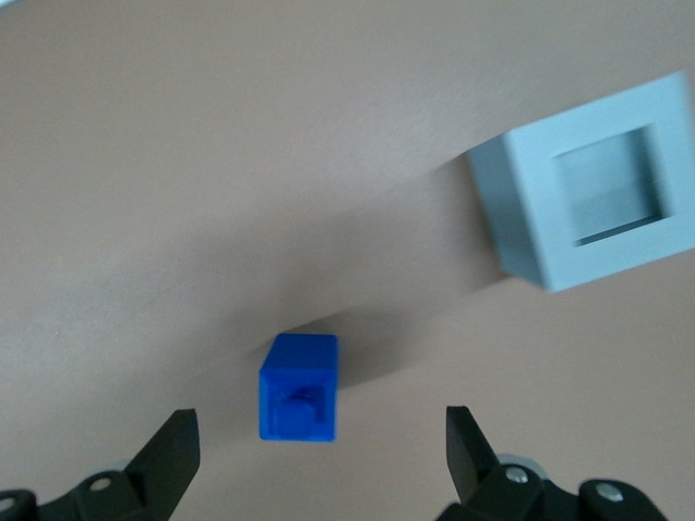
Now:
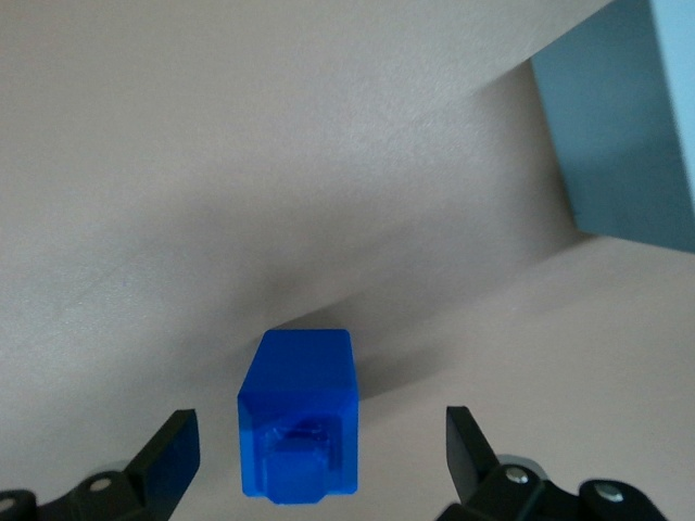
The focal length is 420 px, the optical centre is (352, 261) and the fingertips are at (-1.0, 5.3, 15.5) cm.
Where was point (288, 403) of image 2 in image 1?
[291, 376]
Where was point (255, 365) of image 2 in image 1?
[271, 354]
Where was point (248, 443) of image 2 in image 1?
[265, 400]
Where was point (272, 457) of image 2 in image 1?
[280, 407]
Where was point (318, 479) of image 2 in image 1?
[308, 423]
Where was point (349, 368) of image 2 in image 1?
[334, 358]
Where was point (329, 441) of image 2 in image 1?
[316, 402]
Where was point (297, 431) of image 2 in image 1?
[296, 395]
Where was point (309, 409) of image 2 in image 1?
[304, 382]
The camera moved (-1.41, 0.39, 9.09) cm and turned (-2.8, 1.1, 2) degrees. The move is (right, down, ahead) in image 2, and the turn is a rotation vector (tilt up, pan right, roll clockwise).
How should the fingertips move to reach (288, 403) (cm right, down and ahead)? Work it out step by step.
Same point in image 1: (291, 376)
Lens distortion: small
With the camera's turn undone = (291, 376) rotated by (2.8, -1.1, -2) degrees = (287, 357)
Disparity in y = 357 - 403 = -46 px
Pixels from centre = 357 - 261 = 96 px
Depth = (focal length * move down - pixels from centre * move ahead) / disparity = (420 * 0.39 - 96 * 9.09) / (-46) = (163.8 - 872.64) / (-46) = -708.84 / (-46) = 15.4 cm
Right of the camera = (x - centre x) * depth / focal length = (288 - 352) * 15.4 / 420 = -2.3 cm
Down from the camera = (y - centre y) * depth / focal length = (403 - 261) * 15.4 / 420 = 5.2 cm
From the fingertips = (right, down, depth) - fingertips = (-2.3, 5.2, 15.4) - (-1.0, 5.3, 15.5) = (-1.3, -0.1, -0.1) cm
Between the fingers? yes
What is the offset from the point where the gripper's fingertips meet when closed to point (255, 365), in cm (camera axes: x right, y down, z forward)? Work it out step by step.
Same point in image 1: (271, 354)
Lens distortion: small
With the camera's turn undone = (271, 354) rotated by (2.8, -1.1, -2) degrees = (266, 336)
Disparity in y = 336 - 365 = -29 px
Pixels from centre = 336 - 261 = 75 px
Depth = (focal length * move down - pixels from centre * move ahead) / disparity = (420 * 0.39 - 75 * 9.09) / (-29) = (163.8 - 681.75) / (-29) = -517.95 / (-29) = 17.9 cm
Right of the camera = (x - centre x) * depth / focal length = (255 - 352) * 17.9 / 420 = -4.1 cm
Down from the camera = (y - centre y) * depth / focal length = (365 - 261) * 17.9 / 420 = 4.4 cm
From the fingertips = (right, down, depth) - fingertips = (-4.1, 4.4, 17.9) - (-1.0, 5.3, 15.5) = (-3.1, -0.9, 2.4) cm
Between the fingers? no
